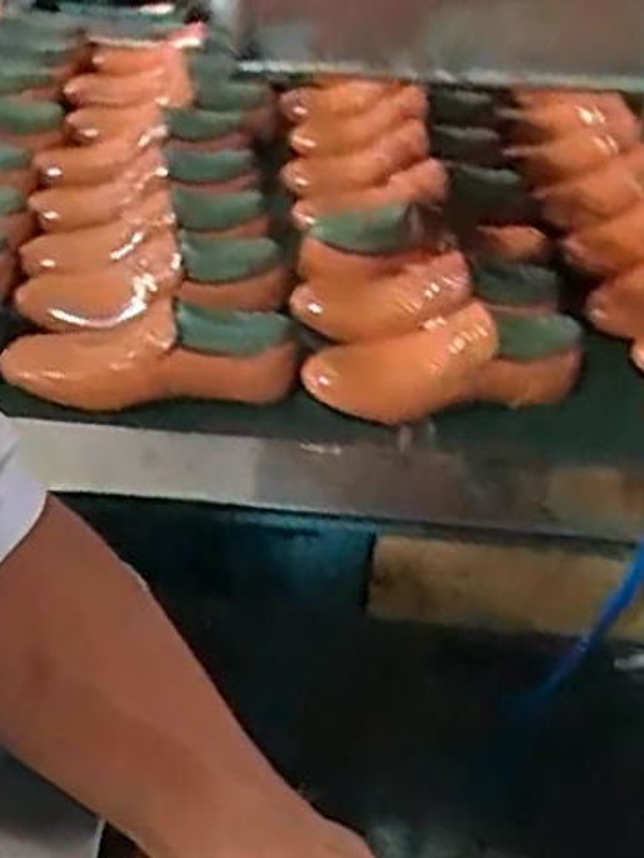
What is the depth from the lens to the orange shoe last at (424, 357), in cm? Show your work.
Opposite edges: (299, 379), (581, 341)
Real span across the view ≈ 24.9 cm
Span in the image = √((581 - 299)² + (379 - 341)²) = 285 px
Focal length ≈ 1070 px
Distance from the camera = focal length · real span / span in the image = 1070 · 24.9 / 285 = 93.5 cm
